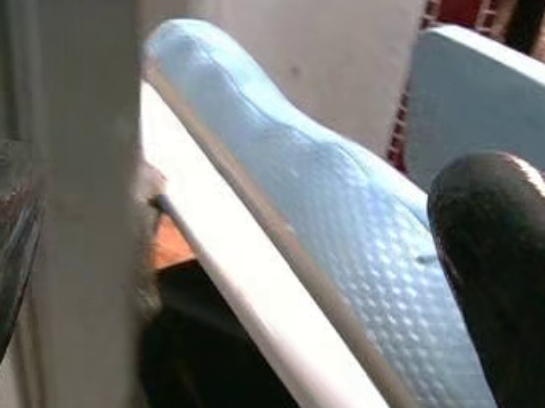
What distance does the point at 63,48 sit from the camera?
0.131 metres

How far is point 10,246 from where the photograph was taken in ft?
0.263

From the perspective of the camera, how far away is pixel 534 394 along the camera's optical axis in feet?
0.271

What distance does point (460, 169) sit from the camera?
3.89 inches

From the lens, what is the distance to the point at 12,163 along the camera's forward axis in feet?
0.278

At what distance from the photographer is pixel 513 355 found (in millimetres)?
86

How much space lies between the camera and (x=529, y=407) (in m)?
0.084

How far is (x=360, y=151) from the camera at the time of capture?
315mm

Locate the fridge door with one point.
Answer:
[76, 105]

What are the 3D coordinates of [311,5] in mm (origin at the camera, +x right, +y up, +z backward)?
(48, 257, -833)

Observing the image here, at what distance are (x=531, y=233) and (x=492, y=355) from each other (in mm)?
19

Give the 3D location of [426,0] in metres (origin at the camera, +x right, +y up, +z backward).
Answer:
(0.172, 0.230, -0.742)
